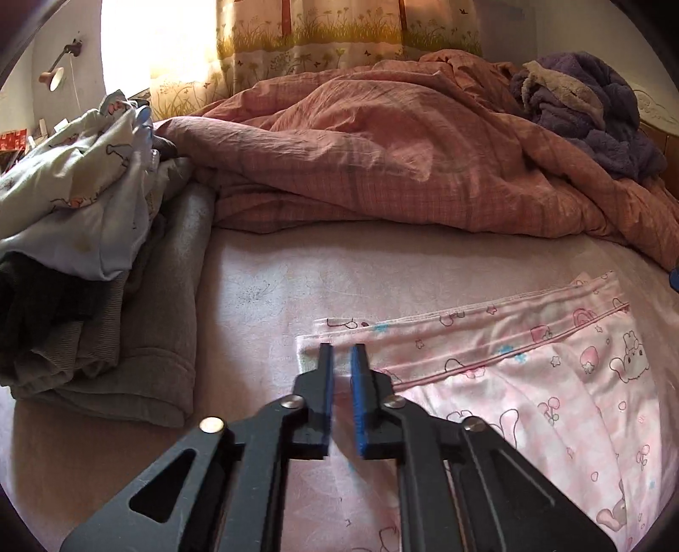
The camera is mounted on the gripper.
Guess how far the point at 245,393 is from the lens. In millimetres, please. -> Close to 145 millimetres.
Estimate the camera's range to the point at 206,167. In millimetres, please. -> That's 269 millimetres.
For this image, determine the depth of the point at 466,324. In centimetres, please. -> Looks like 15.2 centimetres.
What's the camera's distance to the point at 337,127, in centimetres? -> Close to 29.5 centimetres.
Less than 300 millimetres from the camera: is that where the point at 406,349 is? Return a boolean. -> True
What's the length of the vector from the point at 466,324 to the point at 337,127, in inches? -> That's roughly 11.1 inches.
